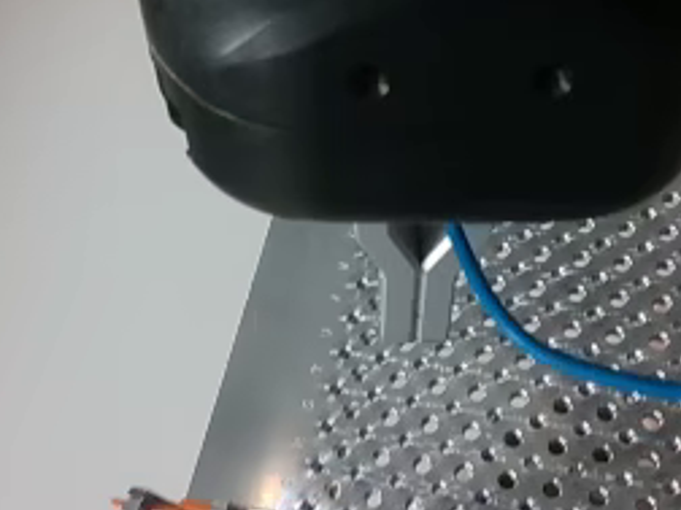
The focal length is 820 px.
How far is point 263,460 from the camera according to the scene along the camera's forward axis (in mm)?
403

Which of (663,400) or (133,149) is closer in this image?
(663,400)

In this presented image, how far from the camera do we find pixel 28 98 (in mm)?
626

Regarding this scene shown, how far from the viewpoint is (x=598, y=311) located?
1.325ft

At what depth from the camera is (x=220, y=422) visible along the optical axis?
0.417 meters

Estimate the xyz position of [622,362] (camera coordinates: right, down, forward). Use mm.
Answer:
(135, 52, 388)

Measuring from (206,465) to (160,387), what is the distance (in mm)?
109

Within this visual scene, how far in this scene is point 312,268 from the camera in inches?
17.63

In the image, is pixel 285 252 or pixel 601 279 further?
pixel 285 252

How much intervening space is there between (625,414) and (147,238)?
0.316 meters

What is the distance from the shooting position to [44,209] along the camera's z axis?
1.914 feet

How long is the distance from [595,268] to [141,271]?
282 mm

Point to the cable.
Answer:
[649, 387]

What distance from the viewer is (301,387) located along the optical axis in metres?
0.417

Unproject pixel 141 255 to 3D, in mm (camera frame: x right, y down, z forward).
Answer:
(-129, 0, 535)

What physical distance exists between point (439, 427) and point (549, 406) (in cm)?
5.3

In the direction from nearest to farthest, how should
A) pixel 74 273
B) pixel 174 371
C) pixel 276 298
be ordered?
pixel 276 298
pixel 174 371
pixel 74 273

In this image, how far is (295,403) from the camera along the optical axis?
41.3 cm
